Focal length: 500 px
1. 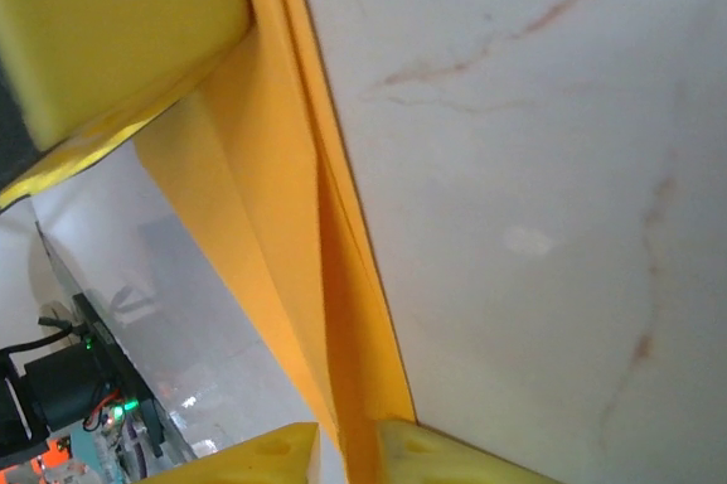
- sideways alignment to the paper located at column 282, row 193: 1.3 cm to the left.
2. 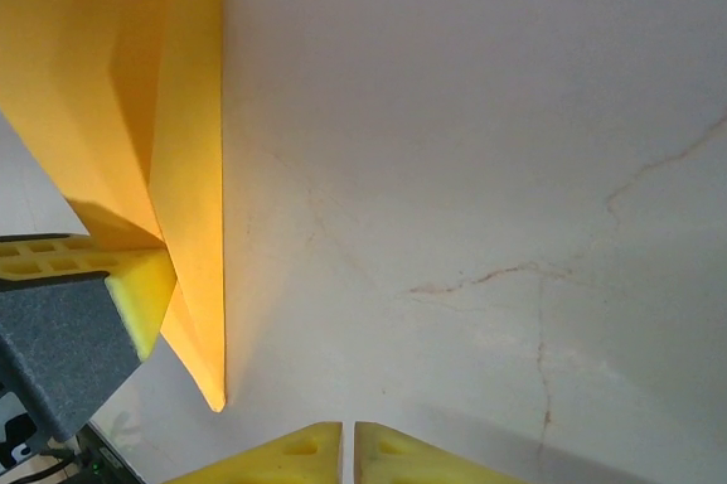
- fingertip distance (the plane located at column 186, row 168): 11.9 cm.
